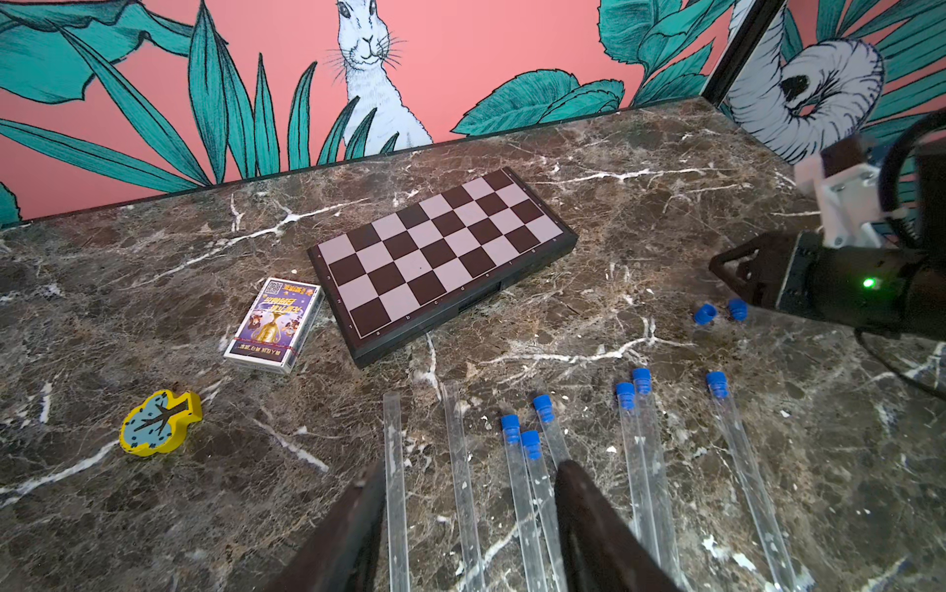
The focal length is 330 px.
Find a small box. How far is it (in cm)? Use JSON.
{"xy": [274, 329], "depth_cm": 32.9}
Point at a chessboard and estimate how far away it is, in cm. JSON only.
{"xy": [415, 266], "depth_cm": 36.4}
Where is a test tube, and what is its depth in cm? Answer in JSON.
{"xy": [730, 424], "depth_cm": 30.7}
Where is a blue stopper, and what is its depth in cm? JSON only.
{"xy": [704, 315], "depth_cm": 35.5}
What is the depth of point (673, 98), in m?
0.646
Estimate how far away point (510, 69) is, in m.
0.523
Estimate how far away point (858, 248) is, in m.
0.246
